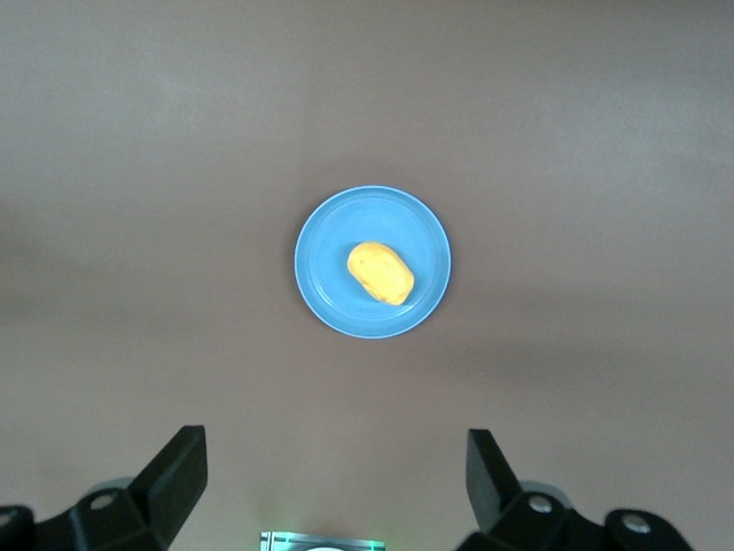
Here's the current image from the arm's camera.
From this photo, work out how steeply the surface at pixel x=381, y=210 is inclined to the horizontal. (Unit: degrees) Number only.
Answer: 7
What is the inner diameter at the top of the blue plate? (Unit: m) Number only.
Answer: 0.184
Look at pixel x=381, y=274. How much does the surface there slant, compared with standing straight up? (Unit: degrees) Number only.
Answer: 84
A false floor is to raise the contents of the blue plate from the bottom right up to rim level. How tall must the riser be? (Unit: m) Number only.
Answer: 0.015
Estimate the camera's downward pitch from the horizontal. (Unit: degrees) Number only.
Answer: 77
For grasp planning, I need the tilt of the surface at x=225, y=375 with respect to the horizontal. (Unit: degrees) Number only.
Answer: 0
